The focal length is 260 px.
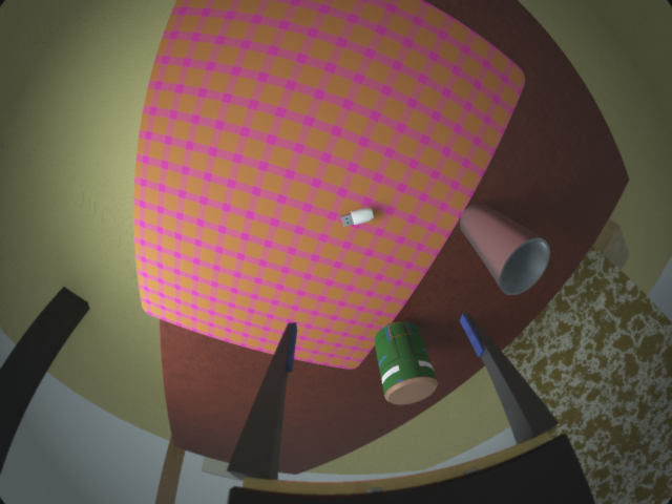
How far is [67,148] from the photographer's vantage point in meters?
0.669

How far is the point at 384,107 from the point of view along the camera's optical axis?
0.225 m

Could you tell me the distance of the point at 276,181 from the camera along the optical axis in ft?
0.854

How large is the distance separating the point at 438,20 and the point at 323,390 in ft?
2.019

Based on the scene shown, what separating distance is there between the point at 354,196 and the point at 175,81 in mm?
236

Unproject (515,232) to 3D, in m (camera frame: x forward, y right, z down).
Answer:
(0.202, 0.168, -0.018)

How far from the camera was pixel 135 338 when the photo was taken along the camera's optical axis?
130.8 cm

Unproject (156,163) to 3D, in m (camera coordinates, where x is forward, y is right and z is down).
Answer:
(0.236, -0.206, -0.102)

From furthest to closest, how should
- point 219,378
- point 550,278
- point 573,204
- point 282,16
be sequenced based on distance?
point 219,378
point 550,278
point 573,204
point 282,16

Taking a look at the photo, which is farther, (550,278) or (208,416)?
(208,416)

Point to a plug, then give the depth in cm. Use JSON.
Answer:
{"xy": [357, 216], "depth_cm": 27.5}

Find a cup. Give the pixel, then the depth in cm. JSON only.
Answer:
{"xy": [502, 244], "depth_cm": 20.6}

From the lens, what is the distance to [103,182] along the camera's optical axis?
0.788m

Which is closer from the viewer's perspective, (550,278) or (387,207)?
(387,207)

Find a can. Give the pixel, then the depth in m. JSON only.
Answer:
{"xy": [404, 363], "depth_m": 0.307}

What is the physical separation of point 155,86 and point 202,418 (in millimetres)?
806

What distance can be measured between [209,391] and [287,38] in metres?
0.651

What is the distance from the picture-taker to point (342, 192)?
0.271 m

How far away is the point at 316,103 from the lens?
22.1 cm

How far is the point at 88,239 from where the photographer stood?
36.25 inches
